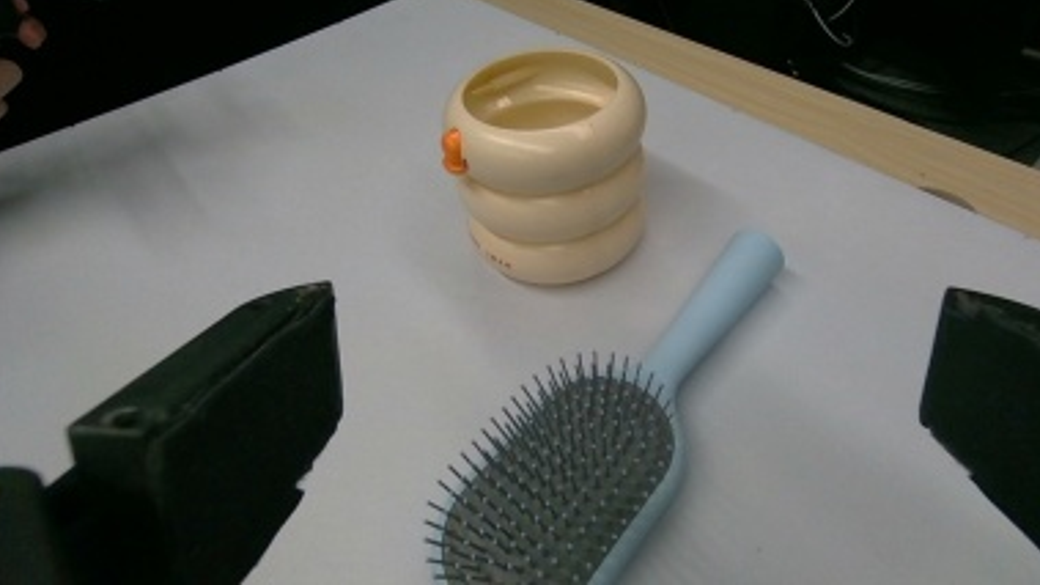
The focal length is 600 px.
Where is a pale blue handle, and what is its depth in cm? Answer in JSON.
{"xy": [750, 262], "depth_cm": 30.6}
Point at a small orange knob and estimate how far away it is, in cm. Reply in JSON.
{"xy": [456, 166], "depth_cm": 28.6}
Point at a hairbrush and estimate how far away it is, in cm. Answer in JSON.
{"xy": [561, 495], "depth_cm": 22.9}
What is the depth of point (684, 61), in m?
0.53
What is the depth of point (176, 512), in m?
0.06
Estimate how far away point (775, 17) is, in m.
1.38
